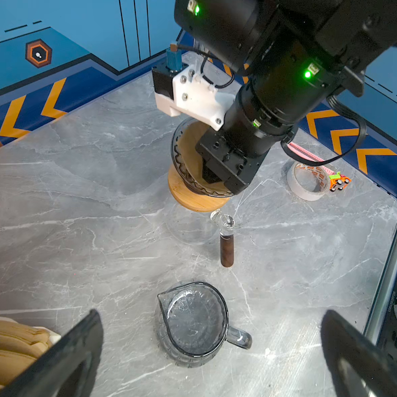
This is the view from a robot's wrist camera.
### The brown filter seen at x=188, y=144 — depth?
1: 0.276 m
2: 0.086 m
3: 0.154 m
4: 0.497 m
1: 0.276 m

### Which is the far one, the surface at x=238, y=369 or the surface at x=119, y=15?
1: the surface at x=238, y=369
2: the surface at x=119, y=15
2: the surface at x=119, y=15

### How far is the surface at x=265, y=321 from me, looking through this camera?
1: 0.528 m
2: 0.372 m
2: 0.372 m

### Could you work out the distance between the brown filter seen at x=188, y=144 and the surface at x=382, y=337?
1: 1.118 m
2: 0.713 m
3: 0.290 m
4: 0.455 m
4: 0.455 m

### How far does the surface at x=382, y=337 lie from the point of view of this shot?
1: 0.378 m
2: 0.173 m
1: 0.378 m

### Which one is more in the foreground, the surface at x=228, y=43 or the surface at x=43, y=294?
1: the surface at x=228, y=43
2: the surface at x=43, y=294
1: the surface at x=228, y=43

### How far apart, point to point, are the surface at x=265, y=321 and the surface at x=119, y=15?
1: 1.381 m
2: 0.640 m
2: 0.640 m

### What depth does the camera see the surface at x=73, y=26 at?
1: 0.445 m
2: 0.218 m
1: 0.445 m

